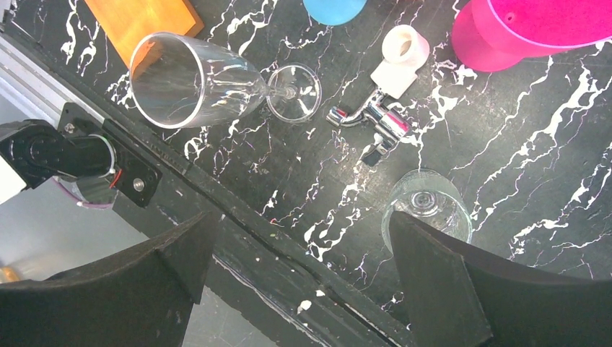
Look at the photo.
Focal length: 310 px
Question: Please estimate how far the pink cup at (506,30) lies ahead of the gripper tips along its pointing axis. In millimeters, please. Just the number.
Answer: 78

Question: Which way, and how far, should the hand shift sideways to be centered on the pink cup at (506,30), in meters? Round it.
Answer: right by 0.11

